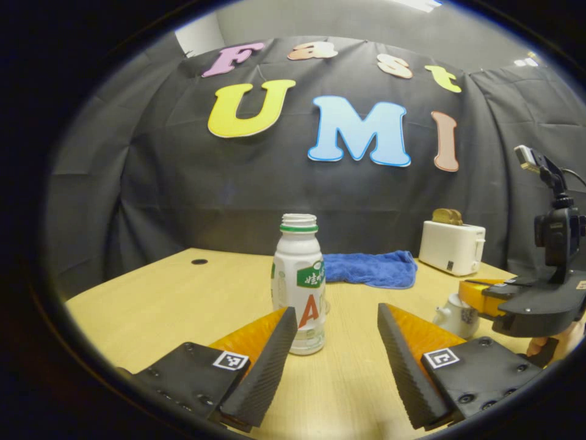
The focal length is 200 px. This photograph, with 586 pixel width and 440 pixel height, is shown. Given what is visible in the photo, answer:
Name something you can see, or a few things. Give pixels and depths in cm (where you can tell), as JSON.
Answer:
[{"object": "wooden table", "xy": [173, 299]}, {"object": "capless white bottle", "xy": [300, 281], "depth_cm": 19.6}, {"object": "small white teapot", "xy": [456, 315], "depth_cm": 16.6}]

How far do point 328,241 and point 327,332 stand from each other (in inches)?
16.27

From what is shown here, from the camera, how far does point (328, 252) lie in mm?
653

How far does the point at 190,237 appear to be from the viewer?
73.6 centimetres

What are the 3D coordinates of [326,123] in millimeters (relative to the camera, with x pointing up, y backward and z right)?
(396, -618, 104)

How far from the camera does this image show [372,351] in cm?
20.0

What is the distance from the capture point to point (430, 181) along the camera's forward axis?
0.589 metres

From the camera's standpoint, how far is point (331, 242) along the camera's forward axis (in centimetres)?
65.0

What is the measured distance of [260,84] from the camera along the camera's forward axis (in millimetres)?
644

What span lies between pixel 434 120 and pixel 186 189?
3.576ft

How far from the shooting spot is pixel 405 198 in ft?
1.990

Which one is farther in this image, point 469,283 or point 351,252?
point 351,252

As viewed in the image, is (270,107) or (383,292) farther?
(270,107)

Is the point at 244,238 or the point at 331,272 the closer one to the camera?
the point at 331,272

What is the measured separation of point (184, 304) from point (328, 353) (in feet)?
0.981

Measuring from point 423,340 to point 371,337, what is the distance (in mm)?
218

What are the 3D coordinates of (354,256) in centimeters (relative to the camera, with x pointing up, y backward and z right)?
(-12.9, -57.5, 18.8)

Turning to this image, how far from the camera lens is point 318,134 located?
626 millimetres
